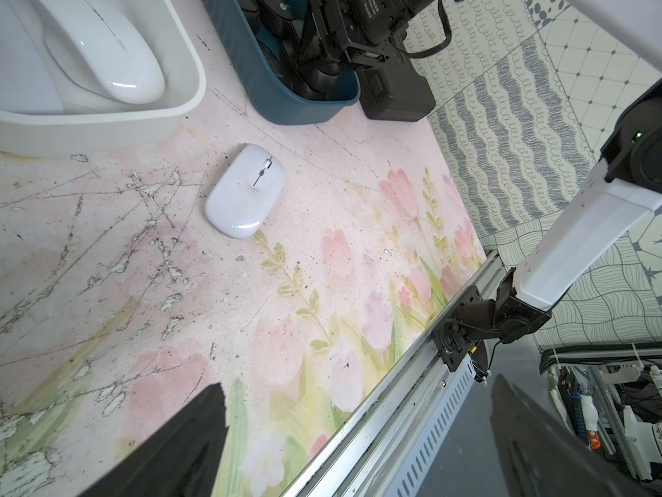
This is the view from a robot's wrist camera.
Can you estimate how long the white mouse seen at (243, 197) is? Approx. 104 mm
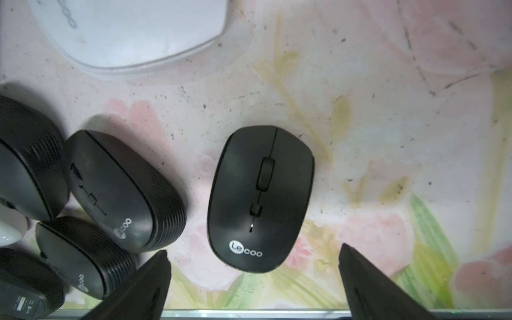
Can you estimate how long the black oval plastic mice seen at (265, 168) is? Approx. 90 mm
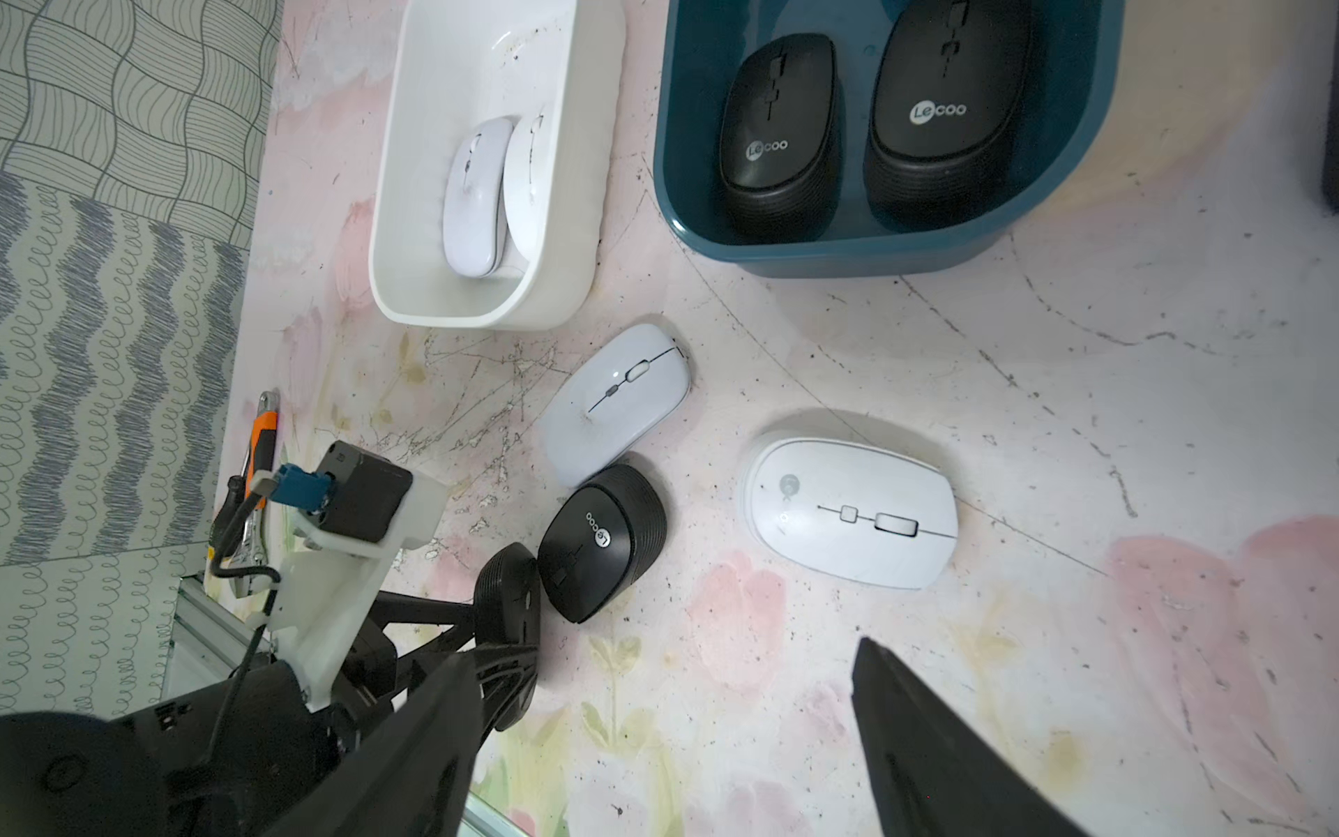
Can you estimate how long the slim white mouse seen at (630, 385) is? Approx. 105 mm
